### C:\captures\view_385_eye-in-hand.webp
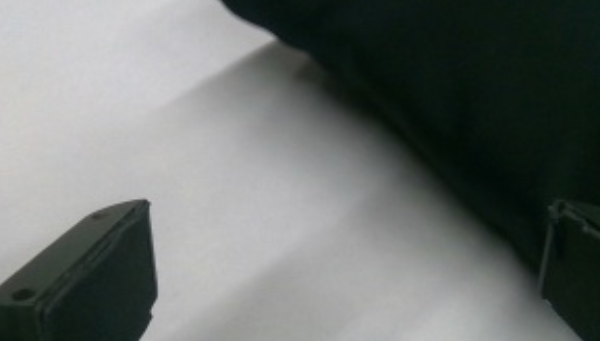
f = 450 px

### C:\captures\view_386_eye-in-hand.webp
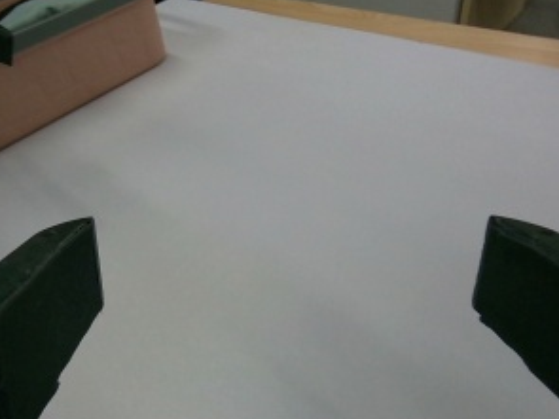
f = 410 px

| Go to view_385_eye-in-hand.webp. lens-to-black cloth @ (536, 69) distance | 12 cm |
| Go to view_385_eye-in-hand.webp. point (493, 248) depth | 15 cm |
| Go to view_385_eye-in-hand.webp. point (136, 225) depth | 9 cm |
